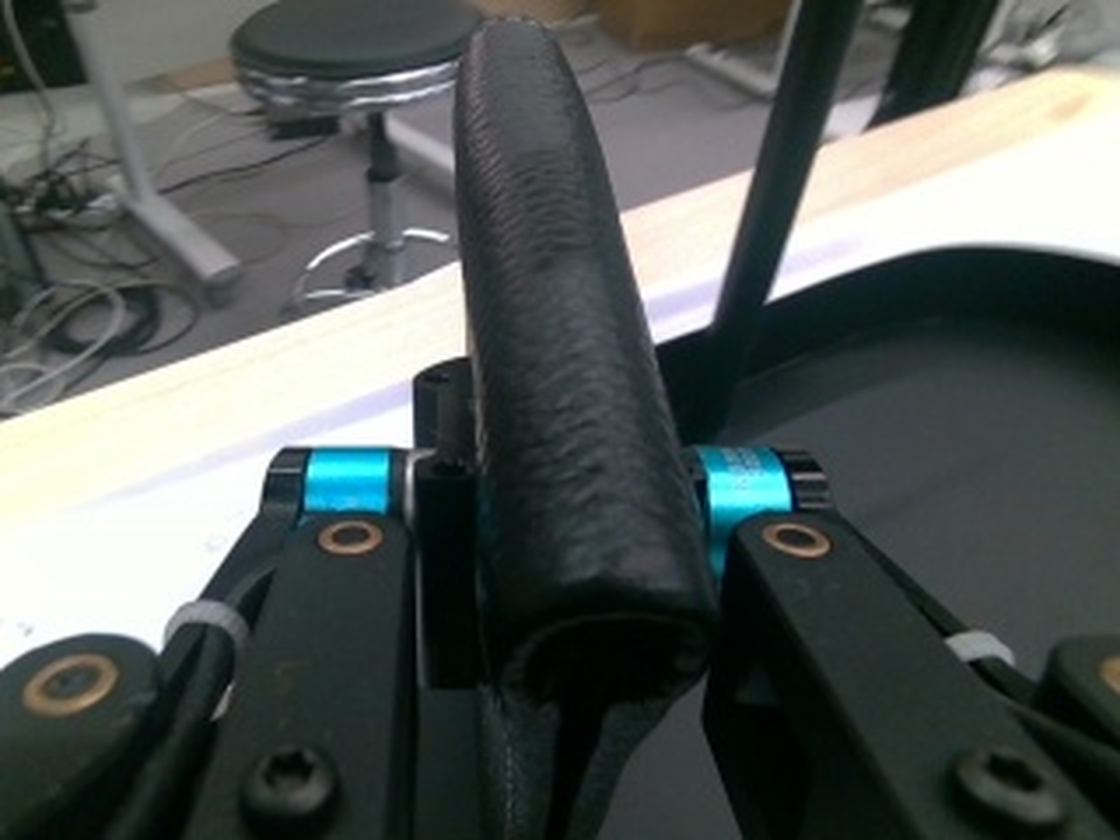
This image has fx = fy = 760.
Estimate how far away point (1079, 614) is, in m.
0.181
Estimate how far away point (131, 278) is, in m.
1.429
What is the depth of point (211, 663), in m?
0.067
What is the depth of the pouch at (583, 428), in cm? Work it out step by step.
Physical size ≈ 2.1 cm
Edges: (479, 433), (675, 424)
Size in the image = √((675 - 479)² + (433 - 424)²) = 196 px
Distance from the camera = focal length · physical size / size in the image = 760 · 2.1 / 196 = 8.1 cm
